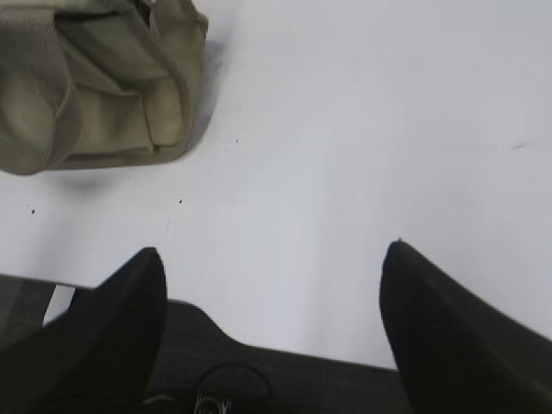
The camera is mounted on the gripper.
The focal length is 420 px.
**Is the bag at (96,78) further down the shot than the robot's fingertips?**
No.

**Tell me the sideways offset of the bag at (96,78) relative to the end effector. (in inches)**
Roughly 5.2 inches to the left for the bag at (96,78).

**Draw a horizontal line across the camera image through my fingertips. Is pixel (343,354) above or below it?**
Pixel (343,354) appears below the fingertips in the camera image.

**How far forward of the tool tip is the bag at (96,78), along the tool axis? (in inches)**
9.4 inches in the pointing direction.

